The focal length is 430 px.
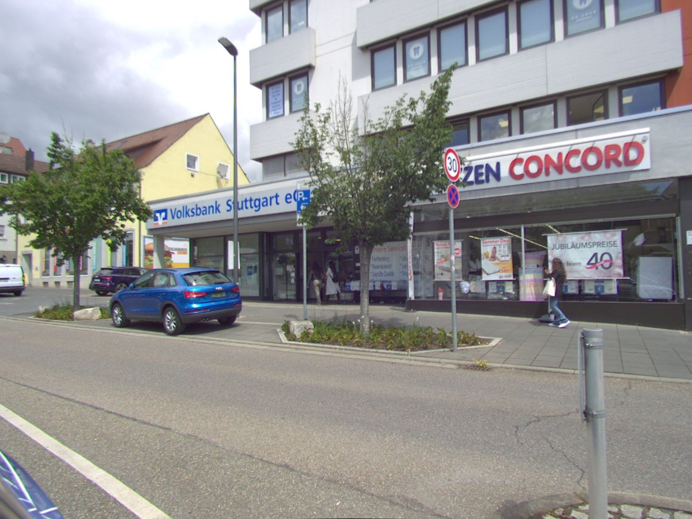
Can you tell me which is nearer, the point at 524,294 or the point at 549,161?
the point at 549,161

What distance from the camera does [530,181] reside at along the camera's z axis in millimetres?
11281

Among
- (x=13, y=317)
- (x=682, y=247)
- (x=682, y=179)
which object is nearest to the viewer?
(x=682, y=179)

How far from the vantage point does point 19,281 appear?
24.7 meters

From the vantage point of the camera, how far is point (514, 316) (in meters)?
11.6

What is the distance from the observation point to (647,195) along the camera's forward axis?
1115cm

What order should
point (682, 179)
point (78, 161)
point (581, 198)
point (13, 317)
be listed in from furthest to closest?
1. point (13, 317)
2. point (78, 161)
3. point (581, 198)
4. point (682, 179)

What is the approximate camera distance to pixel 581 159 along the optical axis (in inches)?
418

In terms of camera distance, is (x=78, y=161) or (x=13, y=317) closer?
(x=78, y=161)

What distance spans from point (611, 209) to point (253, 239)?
47.1 ft

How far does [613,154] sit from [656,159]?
2.86 feet

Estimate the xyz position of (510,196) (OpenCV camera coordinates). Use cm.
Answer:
(445, -166, 1158)

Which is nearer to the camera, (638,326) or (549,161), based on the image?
(638,326)

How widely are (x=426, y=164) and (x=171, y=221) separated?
1382 centimetres

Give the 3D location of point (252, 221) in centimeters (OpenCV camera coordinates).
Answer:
(-357, -142, 1666)

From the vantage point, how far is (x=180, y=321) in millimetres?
10497

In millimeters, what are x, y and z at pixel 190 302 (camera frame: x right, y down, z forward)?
(-3676, 976, 10312)

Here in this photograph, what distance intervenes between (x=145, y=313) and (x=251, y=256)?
887cm

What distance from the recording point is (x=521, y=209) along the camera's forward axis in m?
12.8

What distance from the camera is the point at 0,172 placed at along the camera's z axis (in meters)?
42.1

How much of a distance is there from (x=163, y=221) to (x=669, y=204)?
725 inches

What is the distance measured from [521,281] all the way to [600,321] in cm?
220

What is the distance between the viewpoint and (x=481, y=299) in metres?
14.8
